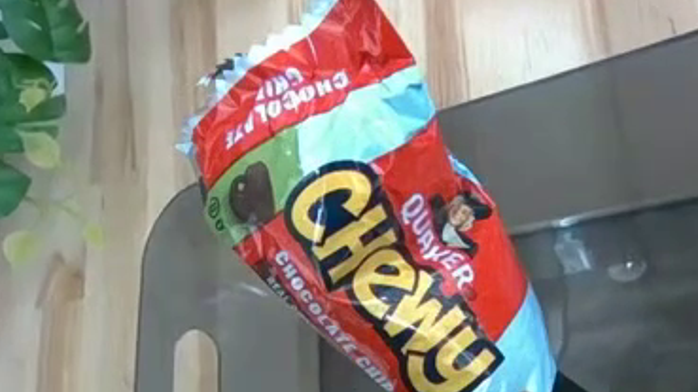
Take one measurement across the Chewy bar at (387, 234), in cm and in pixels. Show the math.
Physical span ≈ 3.0 cm
Edge pixels: (281, 293), (480, 183)
Span in the image = sqrt((480 - 281)^2 + (293 - 183)^2) = 227 px
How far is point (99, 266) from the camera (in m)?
0.319
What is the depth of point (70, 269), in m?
0.328
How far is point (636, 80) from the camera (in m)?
0.141
